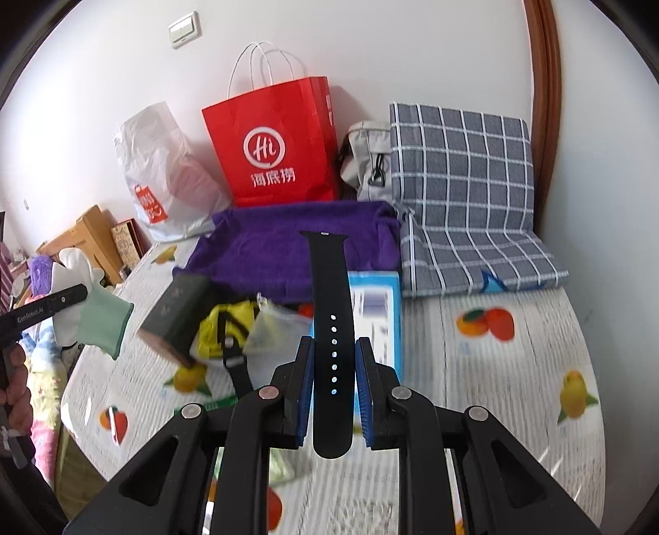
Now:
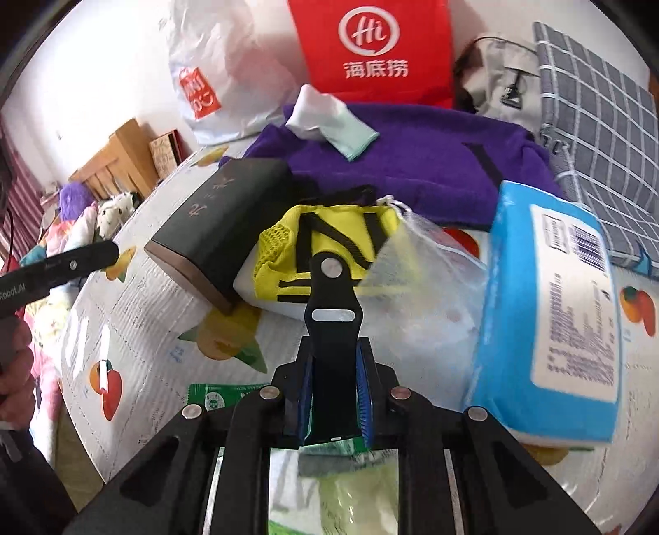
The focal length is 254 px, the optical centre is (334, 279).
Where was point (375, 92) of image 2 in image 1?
[274, 197]
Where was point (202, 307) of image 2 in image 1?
[174, 366]
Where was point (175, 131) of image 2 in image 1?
[132, 220]
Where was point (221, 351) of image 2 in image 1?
[189, 389]
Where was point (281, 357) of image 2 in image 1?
[218, 388]
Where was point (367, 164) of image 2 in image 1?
[267, 262]
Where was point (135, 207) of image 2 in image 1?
[102, 286]
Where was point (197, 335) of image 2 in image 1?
[174, 381]
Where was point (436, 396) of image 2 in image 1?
hidden
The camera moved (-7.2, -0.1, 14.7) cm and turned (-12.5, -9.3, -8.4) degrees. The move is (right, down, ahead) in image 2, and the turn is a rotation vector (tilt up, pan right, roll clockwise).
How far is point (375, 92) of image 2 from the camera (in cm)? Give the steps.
Same point in image 1: (274, 197)
Lens distortion: too large to triangulate
Depth by eye ≈ 30.7 cm
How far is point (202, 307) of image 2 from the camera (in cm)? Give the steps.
Same point in image 1: (174, 366)
Lens distortion: too large to triangulate
Depth by eye ≈ 19.6 cm
